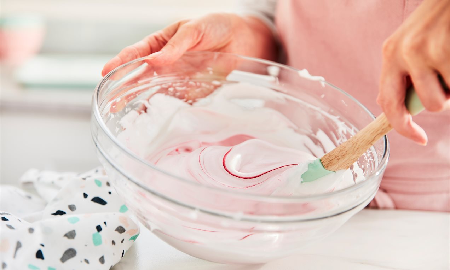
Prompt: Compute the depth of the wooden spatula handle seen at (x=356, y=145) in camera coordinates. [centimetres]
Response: about 50.1 cm

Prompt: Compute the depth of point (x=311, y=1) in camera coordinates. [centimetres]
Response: about 69.6 cm

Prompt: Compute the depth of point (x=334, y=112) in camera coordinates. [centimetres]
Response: about 63.4 cm

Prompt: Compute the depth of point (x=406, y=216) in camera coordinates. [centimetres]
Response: about 64.7 cm

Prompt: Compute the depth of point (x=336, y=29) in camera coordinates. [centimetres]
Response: about 68.0 cm

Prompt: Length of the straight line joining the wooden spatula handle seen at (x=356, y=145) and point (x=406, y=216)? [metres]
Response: about 0.190 m

